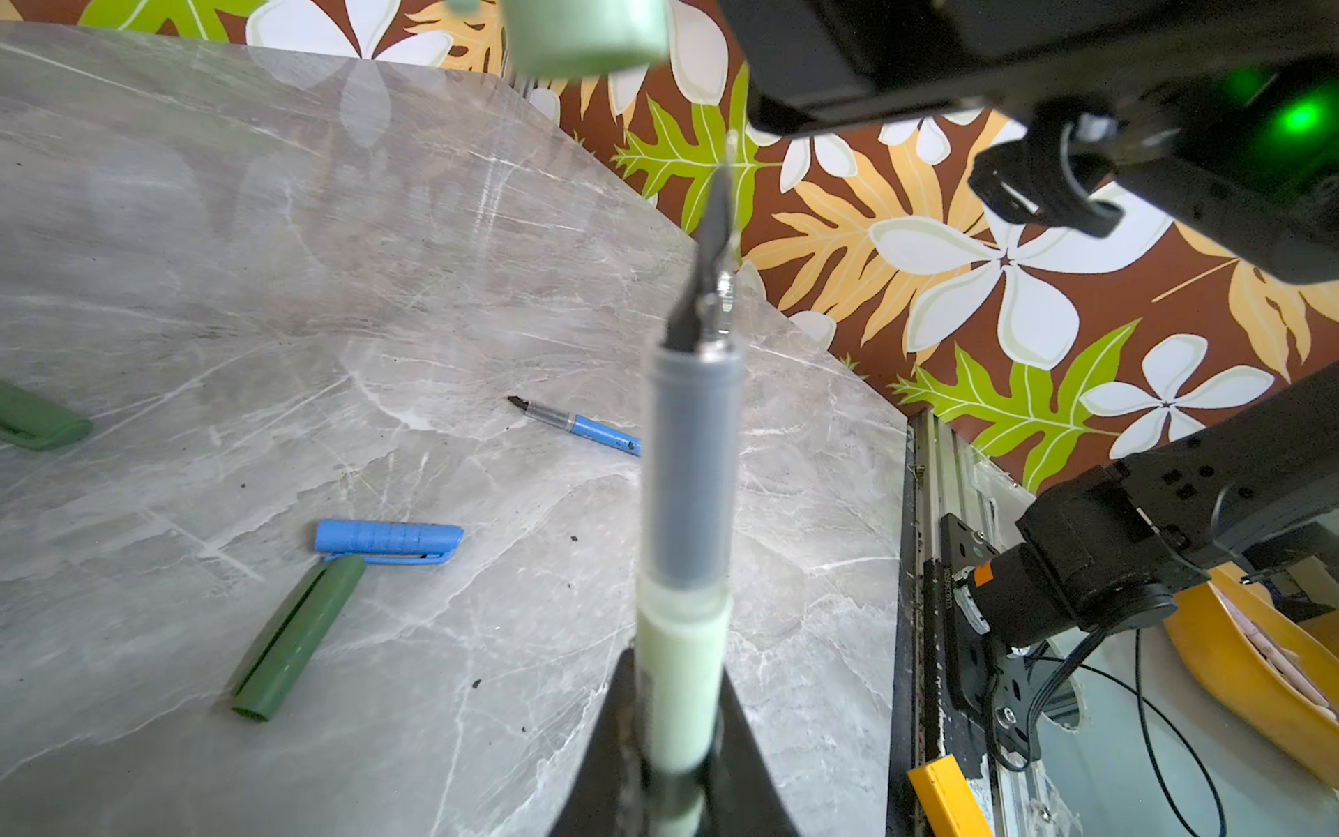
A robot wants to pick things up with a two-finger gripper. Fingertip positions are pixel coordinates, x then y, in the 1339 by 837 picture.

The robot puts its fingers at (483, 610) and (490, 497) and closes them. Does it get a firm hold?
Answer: No

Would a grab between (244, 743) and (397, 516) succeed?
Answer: Yes

